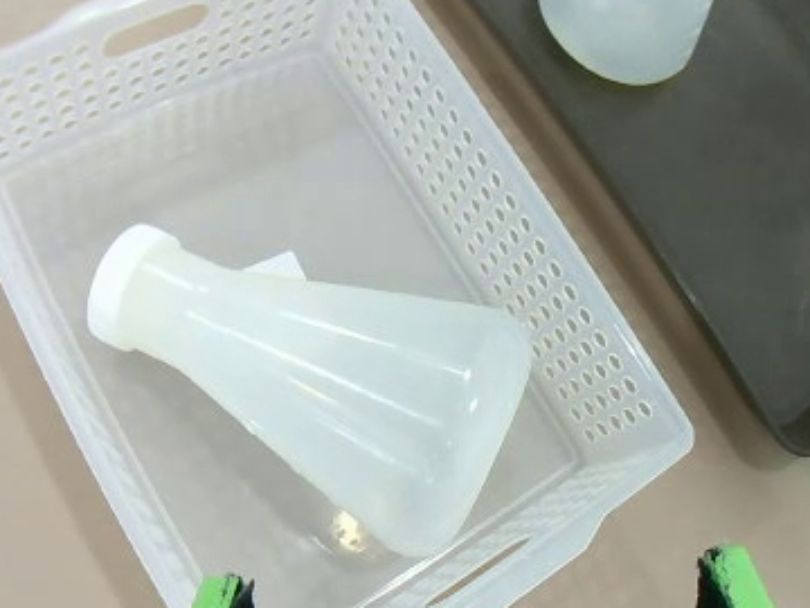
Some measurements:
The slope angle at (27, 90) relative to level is 85 deg.
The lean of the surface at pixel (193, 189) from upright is 89 deg.
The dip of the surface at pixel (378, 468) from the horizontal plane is 37 deg.
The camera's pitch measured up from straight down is 24 deg.
